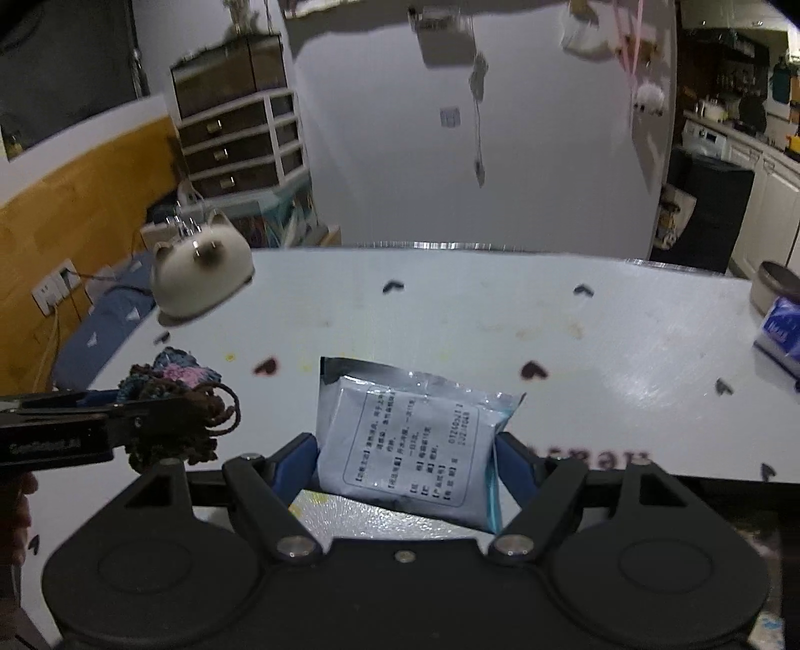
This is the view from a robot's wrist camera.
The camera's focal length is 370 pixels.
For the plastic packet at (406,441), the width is 0.065 m.
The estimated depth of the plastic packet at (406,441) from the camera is 0.125 m.
